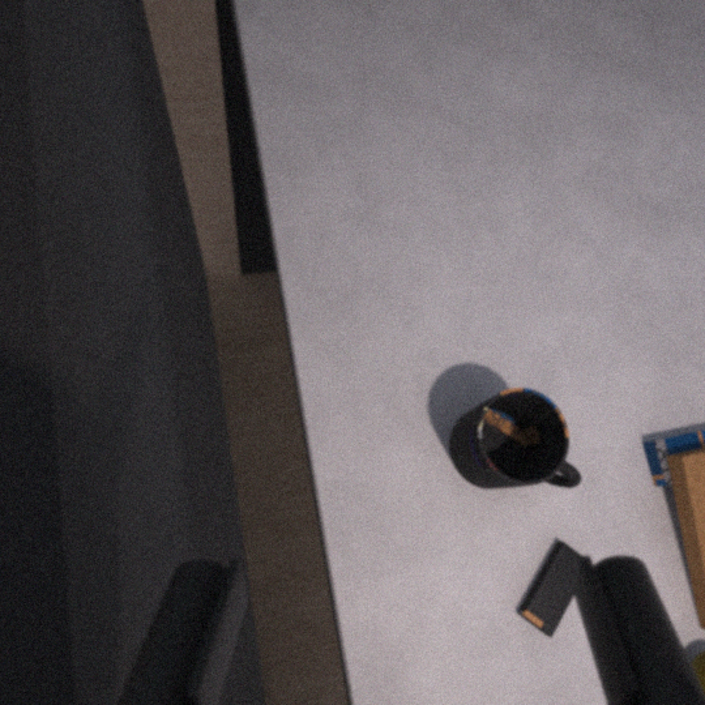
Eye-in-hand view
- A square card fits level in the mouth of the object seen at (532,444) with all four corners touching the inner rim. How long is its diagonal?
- 6.6 centimetres
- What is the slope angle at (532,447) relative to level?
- 88°
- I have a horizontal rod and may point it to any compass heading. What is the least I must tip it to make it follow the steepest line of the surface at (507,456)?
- 0°
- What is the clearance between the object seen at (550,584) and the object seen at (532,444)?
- 4.6 centimetres
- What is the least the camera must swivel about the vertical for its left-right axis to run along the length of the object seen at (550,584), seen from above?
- 53°
